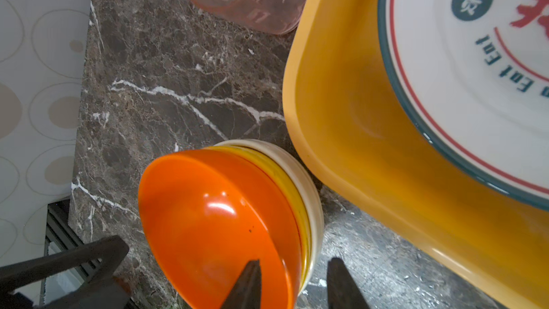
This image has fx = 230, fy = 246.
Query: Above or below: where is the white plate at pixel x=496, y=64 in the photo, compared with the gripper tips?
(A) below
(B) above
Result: (B) above
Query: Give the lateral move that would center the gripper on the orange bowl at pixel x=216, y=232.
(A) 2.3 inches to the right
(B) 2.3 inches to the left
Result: (B) 2.3 inches to the left
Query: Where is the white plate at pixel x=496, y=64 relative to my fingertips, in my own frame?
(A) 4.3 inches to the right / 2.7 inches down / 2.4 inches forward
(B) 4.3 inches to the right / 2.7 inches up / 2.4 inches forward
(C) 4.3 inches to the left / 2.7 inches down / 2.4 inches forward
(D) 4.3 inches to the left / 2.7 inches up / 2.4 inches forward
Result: (B) 4.3 inches to the right / 2.7 inches up / 2.4 inches forward
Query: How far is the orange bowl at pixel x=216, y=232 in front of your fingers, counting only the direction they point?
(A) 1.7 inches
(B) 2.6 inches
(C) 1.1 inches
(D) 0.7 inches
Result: (B) 2.6 inches
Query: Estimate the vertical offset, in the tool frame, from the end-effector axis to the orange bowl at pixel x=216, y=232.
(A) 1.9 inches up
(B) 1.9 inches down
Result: (B) 1.9 inches down
